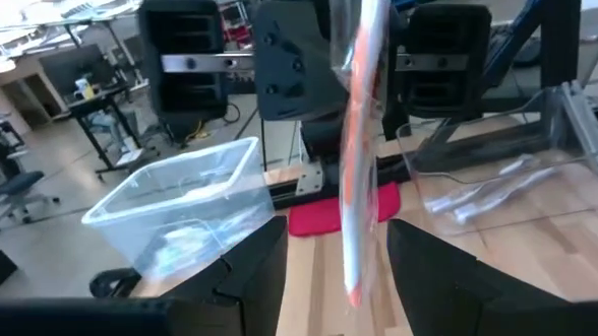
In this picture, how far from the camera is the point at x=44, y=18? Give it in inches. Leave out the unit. 181.8
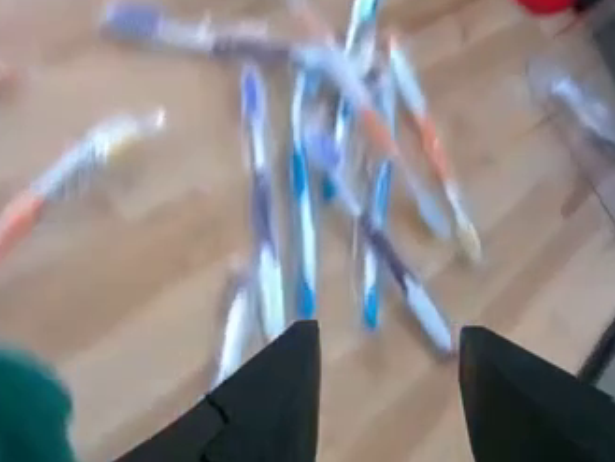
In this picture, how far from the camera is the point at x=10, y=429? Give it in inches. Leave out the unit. 10.0
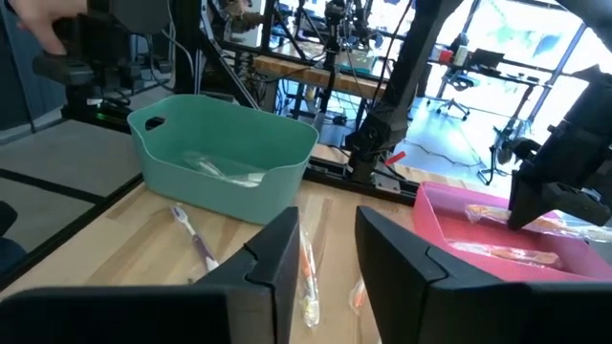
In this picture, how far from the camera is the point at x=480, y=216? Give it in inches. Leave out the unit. 23.1
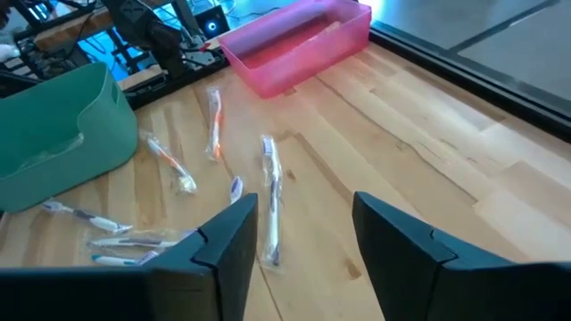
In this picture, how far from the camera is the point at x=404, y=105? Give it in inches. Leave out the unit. 16.5
